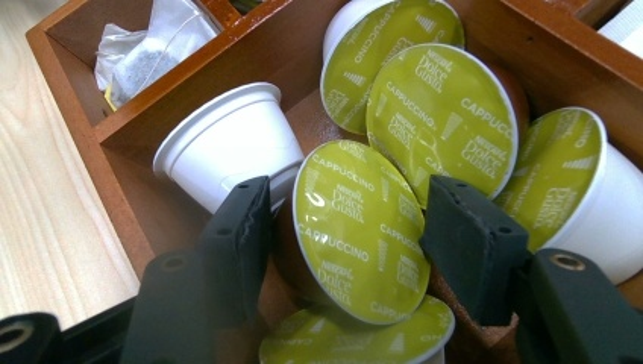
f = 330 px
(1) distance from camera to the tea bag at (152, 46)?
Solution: 135 millimeters
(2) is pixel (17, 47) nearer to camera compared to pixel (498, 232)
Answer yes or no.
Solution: no
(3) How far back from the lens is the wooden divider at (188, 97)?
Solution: 111 millimeters
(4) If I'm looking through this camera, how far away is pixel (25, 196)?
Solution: 168 millimeters
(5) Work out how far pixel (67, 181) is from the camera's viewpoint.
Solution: 166 millimeters
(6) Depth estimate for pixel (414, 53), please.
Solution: 101 millimeters
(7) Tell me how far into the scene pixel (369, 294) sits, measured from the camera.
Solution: 85 millimeters
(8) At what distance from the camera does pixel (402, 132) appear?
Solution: 107 millimeters
